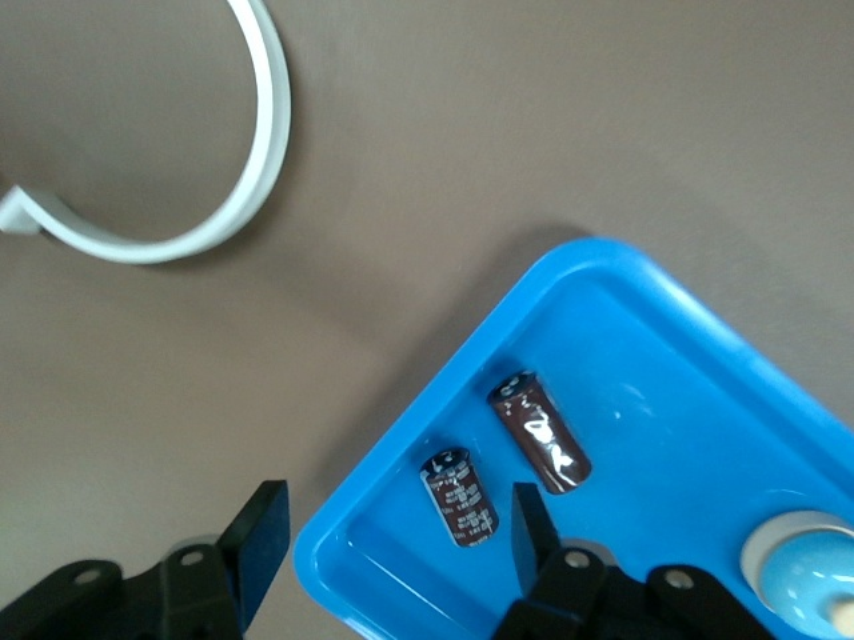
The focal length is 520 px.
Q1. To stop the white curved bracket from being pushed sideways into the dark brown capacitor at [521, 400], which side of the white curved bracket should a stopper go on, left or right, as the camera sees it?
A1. Right

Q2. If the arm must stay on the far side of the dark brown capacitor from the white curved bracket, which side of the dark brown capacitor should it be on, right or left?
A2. Right

